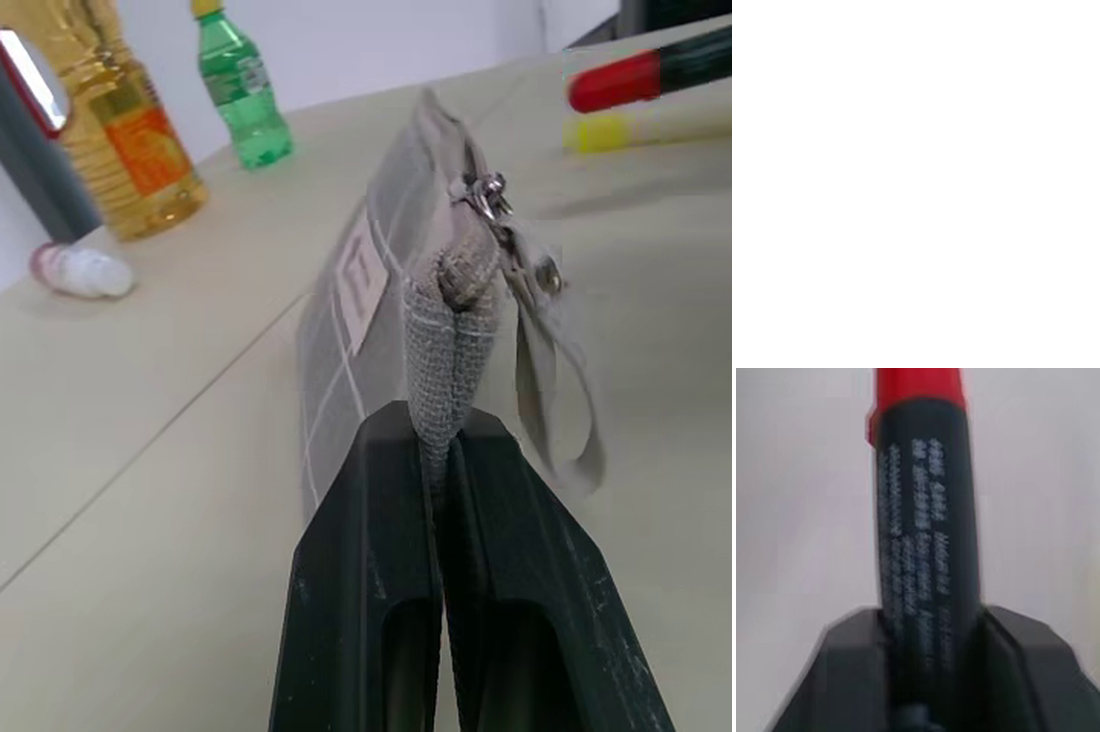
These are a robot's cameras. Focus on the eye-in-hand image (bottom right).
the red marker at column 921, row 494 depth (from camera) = 3.5 inches
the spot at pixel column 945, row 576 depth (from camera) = 3.4 inches
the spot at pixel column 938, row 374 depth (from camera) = 3.9 inches
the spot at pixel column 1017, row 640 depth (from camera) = 3.0 inches
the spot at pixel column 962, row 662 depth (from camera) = 3.2 inches
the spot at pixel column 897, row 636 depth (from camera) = 3.3 inches
